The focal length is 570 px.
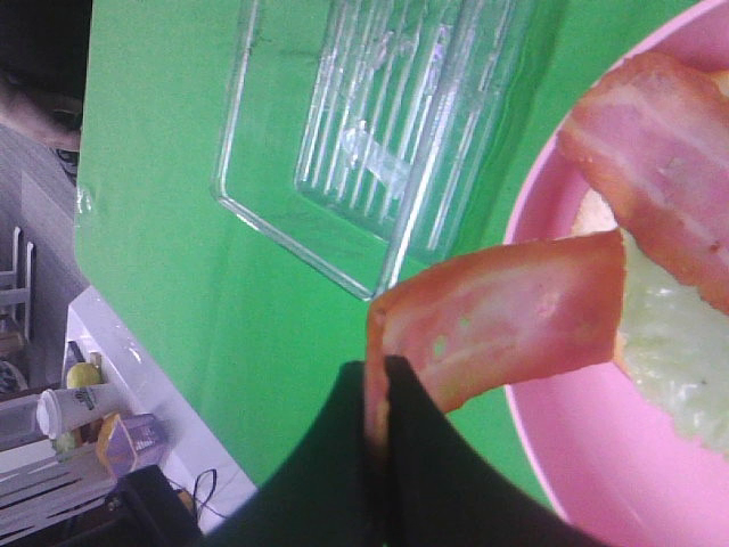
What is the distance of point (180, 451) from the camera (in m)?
0.97

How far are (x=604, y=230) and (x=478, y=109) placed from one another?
0.09 metres

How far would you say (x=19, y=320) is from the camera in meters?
3.05

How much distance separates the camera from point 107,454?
1.01 metres

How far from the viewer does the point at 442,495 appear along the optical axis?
0.232ft

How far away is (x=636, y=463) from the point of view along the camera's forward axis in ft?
0.67

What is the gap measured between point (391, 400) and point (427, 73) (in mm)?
199

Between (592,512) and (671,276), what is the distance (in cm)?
8.9

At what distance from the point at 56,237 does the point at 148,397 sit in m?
1.86

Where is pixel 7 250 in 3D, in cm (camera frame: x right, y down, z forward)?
(-192.5, -1.6, 310.6)

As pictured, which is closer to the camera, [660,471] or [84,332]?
[660,471]

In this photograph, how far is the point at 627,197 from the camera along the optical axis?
0.17m

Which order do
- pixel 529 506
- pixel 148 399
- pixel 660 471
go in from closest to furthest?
pixel 529 506 → pixel 660 471 → pixel 148 399

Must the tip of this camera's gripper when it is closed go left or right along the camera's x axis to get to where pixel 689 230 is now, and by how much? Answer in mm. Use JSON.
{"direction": "right", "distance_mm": 93}

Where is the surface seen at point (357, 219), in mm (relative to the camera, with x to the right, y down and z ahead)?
(-4, -18, 299)

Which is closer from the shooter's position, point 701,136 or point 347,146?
point 701,136

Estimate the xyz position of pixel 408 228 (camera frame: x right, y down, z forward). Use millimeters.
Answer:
(17, -9, 218)

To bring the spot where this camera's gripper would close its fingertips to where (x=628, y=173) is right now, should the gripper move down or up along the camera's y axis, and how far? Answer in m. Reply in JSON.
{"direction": "up", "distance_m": 0.055}

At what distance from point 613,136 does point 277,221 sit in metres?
0.16

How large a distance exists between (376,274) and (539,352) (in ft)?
0.35

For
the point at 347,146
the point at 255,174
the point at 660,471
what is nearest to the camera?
the point at 660,471

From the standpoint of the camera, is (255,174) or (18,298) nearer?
(255,174)

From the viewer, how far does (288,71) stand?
32.9 cm

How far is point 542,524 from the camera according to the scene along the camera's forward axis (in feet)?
0.21

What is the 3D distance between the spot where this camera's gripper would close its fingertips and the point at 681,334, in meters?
0.10

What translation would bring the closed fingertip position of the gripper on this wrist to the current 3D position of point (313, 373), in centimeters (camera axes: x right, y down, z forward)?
(-3.0, 4.0, 21.8)

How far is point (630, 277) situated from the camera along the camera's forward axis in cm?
17.9
